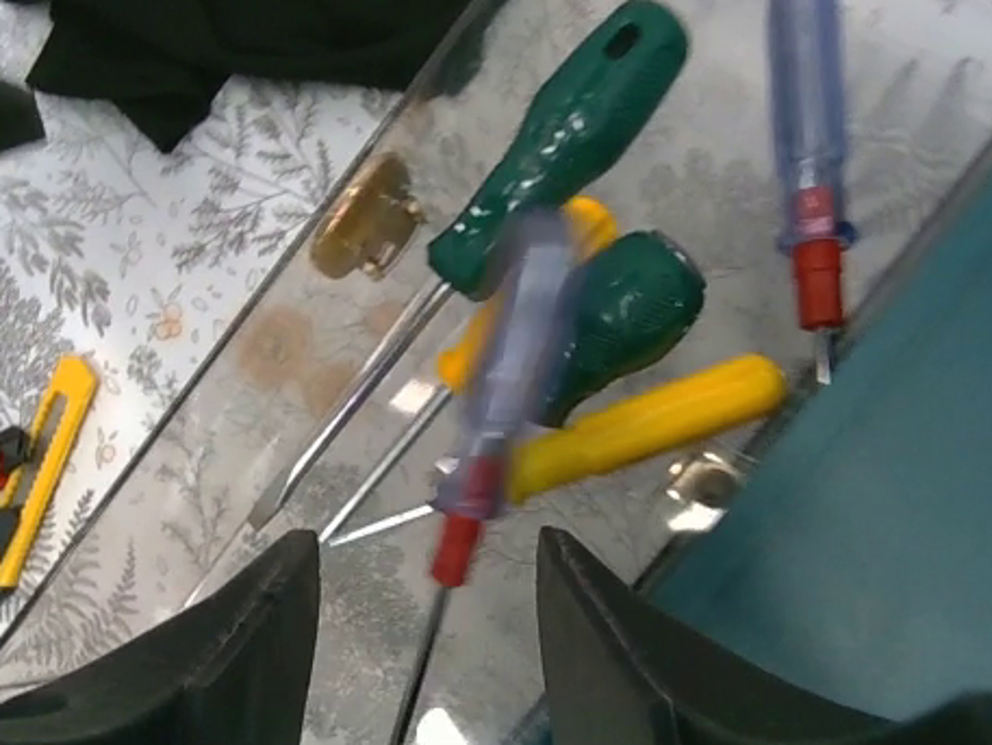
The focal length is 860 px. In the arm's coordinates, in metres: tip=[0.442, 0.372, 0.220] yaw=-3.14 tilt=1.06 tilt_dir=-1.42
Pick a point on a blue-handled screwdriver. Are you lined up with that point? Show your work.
Blue-handled screwdriver: at (808, 137)
Going straight down, the gripper lands at: (561, 568)
Error right in the picture ≈ 0.083 m
Error up in the picture ≈ 0.114 m
Picture right, in the arm's axes = (cos(yaw), sin(yaw)) = (cos(-3.14), sin(-3.14)) = (-1.000, -0.002)
Picture up, in the arm's axes = (-sin(yaw), cos(yaw)) = (0.002, -1.000)
Move = error right * picture right + error up * picture up = 0.083 * (-1.000, -0.002) + 0.114 * (0.002, -1.000) = (-0.083, -0.114) m
Target = tip + move = (0.442, 0.372) + (-0.083, -0.114) = (0.359, 0.258) m
Length of the move = sqrt((-0.083)^2 + (-0.114)^2) = 0.141 m
Lined up (within 0.02 m)? 0.141 >= 0.02, so no
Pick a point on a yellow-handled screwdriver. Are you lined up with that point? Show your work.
Yellow-handled screwdriver: at (734, 392)
Going straight down, the gripper lands at: (561, 568)
Error right in the picture ≈ 0.060 m
Error up in the picture ≈ 0.044 m
Picture right, in the arm's axes = (cos(yaw), sin(yaw)) = (cos(-3.14), sin(-3.14)) = (-1.000, -0.002)
Picture up, in the arm's axes = (-sin(yaw), cos(yaw)) = (0.002, -1.000)
Move = error right * picture right + error up * picture up = 0.060 * (-1.000, -0.002) + 0.044 * (0.002, -1.000) = (-0.060, -0.044) m
Target = tip + move = (0.442, 0.372) + (-0.060, -0.044) = (0.382, 0.328) m
Length of the move = sqrt((-0.060)^2 + (-0.044)^2) = 0.074 m
Lined up (within 0.02 m)? 0.074 >= 0.02, so no
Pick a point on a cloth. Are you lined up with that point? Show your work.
Cloth: at (176, 1)
Going straight down, the gripper lands at: (561, 568)
Error right in the picture ≈ -0.159 m
Error up in the picture ≈ 0.247 m
Picture right, in the arm's axes = (cos(yaw), sin(yaw)) = (cos(-3.14), sin(-3.14)) = (-1.000, -0.002)
Picture up, in the arm's axes = (-sin(yaw), cos(yaw)) = (0.002, -1.000)
Move = error right * picture right + error up * picture up = -0.159 * (-1.000, -0.002) + 0.247 * (0.002, -1.000) = (0.159, -0.247) m
Target = tip + move = (0.442, 0.372) + (0.159, -0.247) = (0.601, 0.125) m
Length of the move = sqrt(0.159^2 + (-0.247)^2) = 0.294 m
Lined up (within 0.02 m)? 0.294 >= 0.02, so no
